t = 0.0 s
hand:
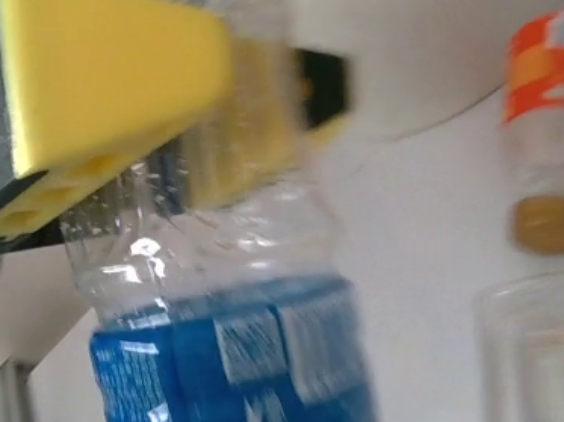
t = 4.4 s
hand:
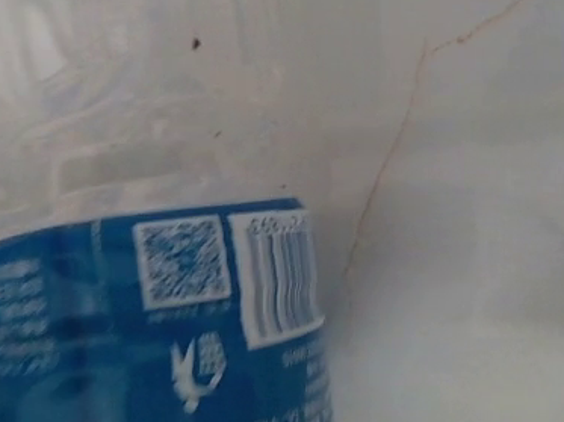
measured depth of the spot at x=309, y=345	8.9 centimeters.
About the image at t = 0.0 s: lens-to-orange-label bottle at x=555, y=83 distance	37.8 centimeters.
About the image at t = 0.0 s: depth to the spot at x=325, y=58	16.0 centimeters.
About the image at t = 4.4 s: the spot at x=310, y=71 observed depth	13.2 centimeters.
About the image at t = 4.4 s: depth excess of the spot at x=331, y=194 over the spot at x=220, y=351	5.4 centimeters.
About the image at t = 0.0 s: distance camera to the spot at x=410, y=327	39.8 centimeters.
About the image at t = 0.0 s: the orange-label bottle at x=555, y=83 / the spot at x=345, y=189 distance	18.9 centimeters.
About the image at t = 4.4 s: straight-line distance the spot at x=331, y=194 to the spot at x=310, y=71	2.7 centimeters.
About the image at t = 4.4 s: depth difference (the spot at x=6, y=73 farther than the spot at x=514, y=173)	2.1 centimeters.
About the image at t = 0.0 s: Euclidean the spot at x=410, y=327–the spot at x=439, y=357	3.1 centimeters.
